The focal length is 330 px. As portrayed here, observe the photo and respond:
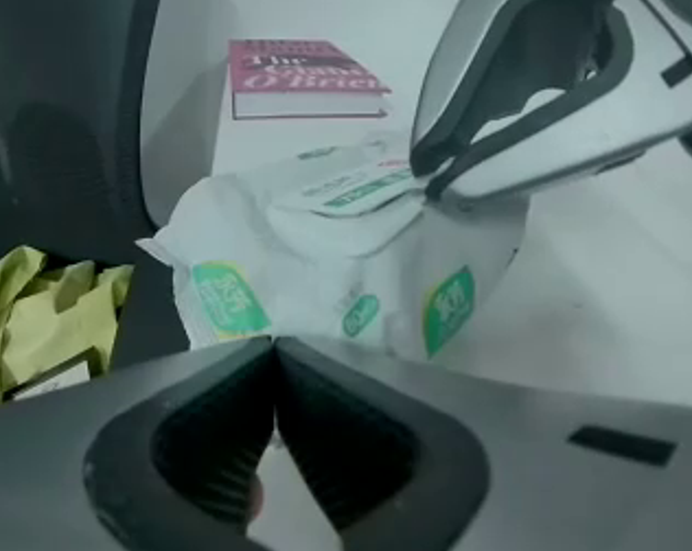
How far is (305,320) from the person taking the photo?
0.434 feet

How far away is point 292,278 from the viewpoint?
5.21 inches

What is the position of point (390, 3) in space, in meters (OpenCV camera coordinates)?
(0.102, -0.456, 0.449)

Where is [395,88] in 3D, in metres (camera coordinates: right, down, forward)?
(0.108, -0.348, 0.569)

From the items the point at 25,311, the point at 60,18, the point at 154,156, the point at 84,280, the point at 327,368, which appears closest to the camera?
the point at 327,368

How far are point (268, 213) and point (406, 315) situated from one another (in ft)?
0.239

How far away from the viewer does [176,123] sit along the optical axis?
0.509 meters

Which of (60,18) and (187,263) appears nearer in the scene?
(187,263)

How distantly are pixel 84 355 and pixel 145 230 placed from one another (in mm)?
207

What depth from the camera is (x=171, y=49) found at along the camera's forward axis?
1.344ft

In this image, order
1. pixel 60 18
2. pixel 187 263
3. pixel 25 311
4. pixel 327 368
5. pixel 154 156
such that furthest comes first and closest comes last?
pixel 154 156 → pixel 25 311 → pixel 60 18 → pixel 187 263 → pixel 327 368

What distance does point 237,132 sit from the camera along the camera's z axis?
0.272 meters

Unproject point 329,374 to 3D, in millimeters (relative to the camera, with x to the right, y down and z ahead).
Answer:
(-4, 27, 93)

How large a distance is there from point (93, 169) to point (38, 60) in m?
0.181

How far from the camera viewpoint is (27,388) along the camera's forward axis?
1.152 ft

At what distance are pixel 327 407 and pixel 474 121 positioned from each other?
12.1cm

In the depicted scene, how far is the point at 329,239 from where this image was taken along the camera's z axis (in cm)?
13.6

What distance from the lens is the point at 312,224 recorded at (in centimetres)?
13.9

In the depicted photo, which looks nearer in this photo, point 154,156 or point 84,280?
point 84,280

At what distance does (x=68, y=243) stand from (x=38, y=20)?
1.265 ft

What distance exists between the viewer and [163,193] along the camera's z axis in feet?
2.002

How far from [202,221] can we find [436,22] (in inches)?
24.16

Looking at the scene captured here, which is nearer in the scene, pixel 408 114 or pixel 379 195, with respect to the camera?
pixel 379 195
